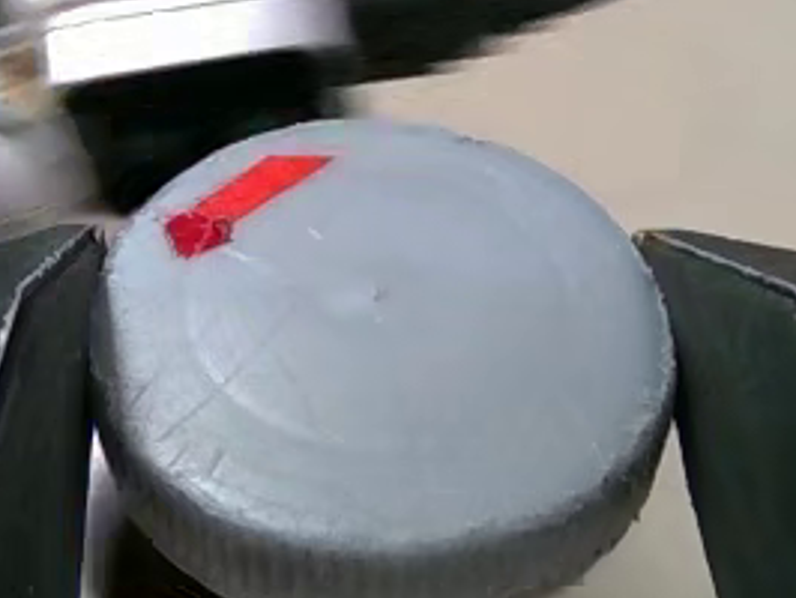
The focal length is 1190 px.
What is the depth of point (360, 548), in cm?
7.8
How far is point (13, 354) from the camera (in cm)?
7.5
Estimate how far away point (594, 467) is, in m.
0.081
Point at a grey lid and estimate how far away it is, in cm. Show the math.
Position in the image: (387, 357)
Edges: (97, 375), (671, 375)
Size in the image = 671 − 97 = 574 px
Actual size ≈ 4.3 cm
Depth = focal length × actual size / size in the image = 1190 × 4.3 / 574 = 8.9 cm
